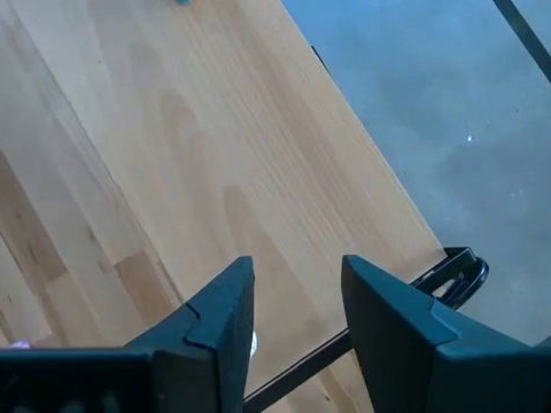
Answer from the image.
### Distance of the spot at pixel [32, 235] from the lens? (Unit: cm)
Seen from the camera, the spot at pixel [32, 235] lies at a depth of 40.6 cm.

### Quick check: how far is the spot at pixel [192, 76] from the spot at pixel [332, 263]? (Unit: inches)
The distance from the spot at pixel [192, 76] to the spot at pixel [332, 263] is 7.4 in.

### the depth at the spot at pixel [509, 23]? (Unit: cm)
Measured from the camera, the spot at pixel [509, 23] is 151.2 cm away.

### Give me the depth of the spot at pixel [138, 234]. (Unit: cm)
The range from the camera to the spot at pixel [138, 234] is 42.2 cm.

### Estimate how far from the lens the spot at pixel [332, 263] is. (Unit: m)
The estimated depth of the spot at pixel [332, 263] from the camera is 0.293 m.

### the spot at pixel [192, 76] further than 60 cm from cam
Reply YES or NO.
NO

